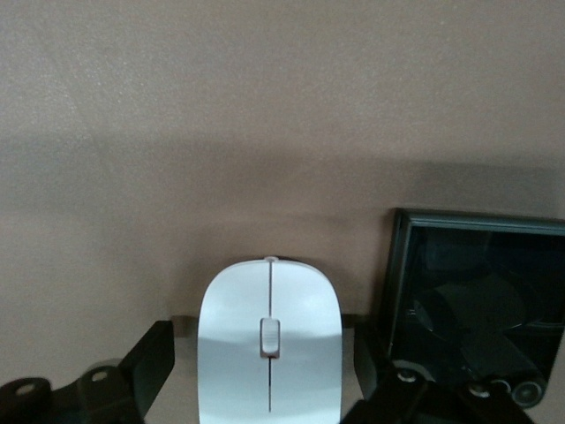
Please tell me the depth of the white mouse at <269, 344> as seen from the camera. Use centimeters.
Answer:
12.7
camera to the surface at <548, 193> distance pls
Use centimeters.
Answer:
13.7
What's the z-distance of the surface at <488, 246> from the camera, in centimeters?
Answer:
12.8
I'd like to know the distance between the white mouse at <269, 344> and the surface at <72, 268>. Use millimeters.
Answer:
87
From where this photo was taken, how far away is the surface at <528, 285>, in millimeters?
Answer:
132
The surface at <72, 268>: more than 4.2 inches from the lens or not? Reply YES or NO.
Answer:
YES
